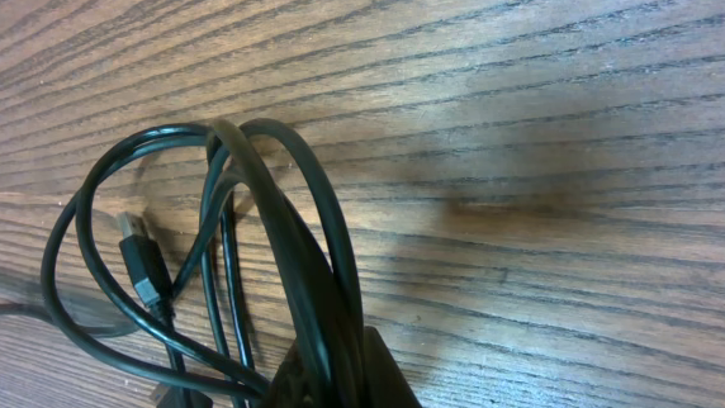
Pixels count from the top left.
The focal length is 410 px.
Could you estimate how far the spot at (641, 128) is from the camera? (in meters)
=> 0.105 meters from the camera.
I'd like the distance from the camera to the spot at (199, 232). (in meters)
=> That's 0.152 meters.
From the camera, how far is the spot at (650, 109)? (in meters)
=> The depth is 0.104 meters.
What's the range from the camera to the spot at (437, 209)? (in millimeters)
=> The camera is 129 millimeters from the spot at (437, 209).
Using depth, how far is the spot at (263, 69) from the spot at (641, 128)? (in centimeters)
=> Around 11.6 centimeters.
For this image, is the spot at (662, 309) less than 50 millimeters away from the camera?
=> Nope.
